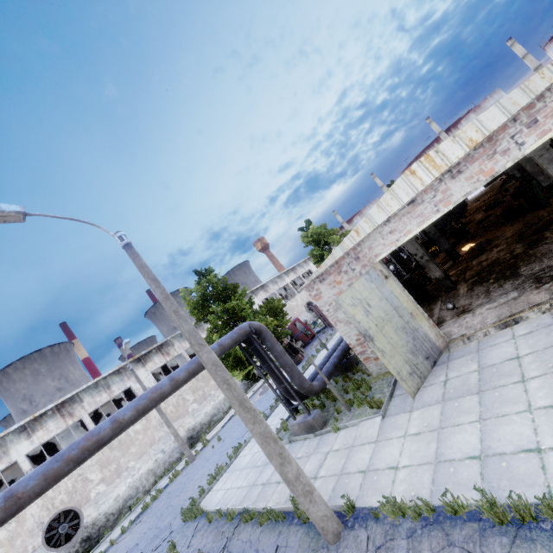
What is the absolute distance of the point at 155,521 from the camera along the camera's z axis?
1529cm

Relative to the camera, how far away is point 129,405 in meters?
7.99

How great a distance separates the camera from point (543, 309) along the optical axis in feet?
26.5

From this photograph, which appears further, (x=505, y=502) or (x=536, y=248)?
(x=536, y=248)

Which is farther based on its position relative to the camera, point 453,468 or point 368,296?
point 368,296

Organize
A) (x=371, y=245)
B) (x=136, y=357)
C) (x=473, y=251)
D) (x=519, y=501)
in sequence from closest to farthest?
1. (x=519, y=501)
2. (x=371, y=245)
3. (x=473, y=251)
4. (x=136, y=357)

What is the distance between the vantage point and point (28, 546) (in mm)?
17375

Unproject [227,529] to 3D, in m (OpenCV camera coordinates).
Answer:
(-1.69, 8.75, 9.57)

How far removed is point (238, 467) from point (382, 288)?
1144cm

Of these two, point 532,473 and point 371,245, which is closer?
point 532,473

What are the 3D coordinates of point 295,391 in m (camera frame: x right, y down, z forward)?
(0.86, 5.32, 12.76)

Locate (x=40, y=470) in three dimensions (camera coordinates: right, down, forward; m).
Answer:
(-5.40, 4.43, 6.32)

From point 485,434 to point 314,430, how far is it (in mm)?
6881

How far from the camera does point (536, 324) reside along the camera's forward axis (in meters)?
7.84

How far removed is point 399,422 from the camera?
8227mm

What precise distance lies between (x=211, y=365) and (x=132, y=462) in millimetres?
22799

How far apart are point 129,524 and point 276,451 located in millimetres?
18717

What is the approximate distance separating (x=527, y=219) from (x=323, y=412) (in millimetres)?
16107

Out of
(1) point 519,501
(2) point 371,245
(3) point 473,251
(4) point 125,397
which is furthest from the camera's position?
(4) point 125,397

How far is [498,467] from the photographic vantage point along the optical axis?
5102 mm

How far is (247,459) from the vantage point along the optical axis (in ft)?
45.7

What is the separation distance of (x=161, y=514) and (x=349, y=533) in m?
14.8

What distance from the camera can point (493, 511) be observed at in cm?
431
